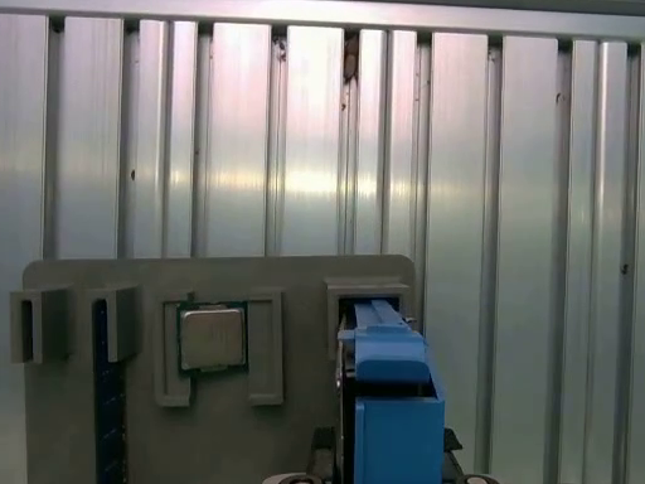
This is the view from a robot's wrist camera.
In this image, the depth of the processor chip @ (211, 337) is roughly 25.7 cm.
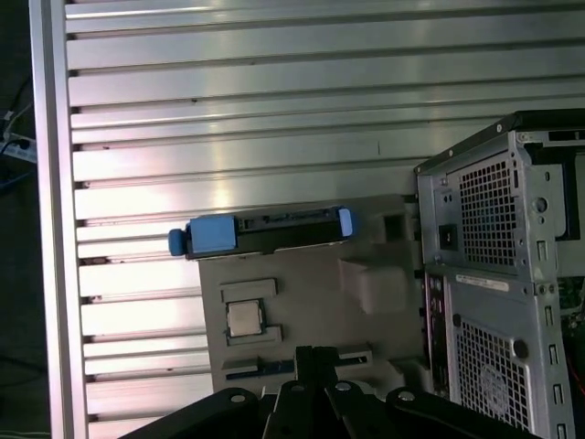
In this image, the depth of the spot at pixel (556, 117) is roughly 21.5 cm.
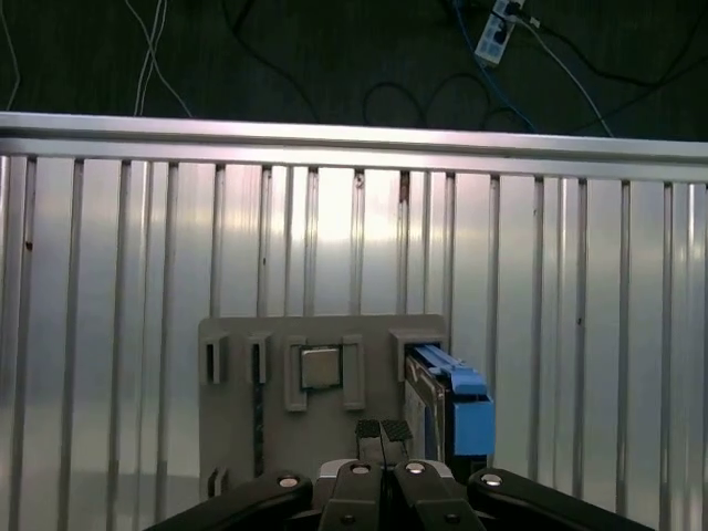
In this image, the depth of the spot at pixel (455, 73) is roughly 122.2 cm.
